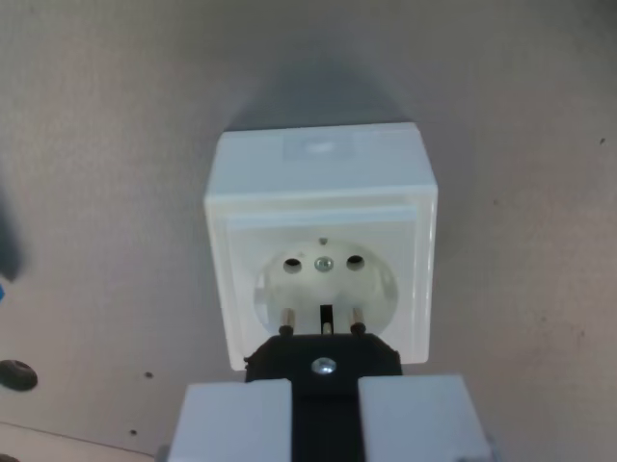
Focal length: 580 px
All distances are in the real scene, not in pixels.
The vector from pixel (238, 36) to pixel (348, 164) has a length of 2.0 inches.
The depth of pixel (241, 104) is 7.3 inches.
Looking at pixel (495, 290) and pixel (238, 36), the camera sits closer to pixel (238, 36).
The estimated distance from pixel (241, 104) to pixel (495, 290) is 4.6 inches.
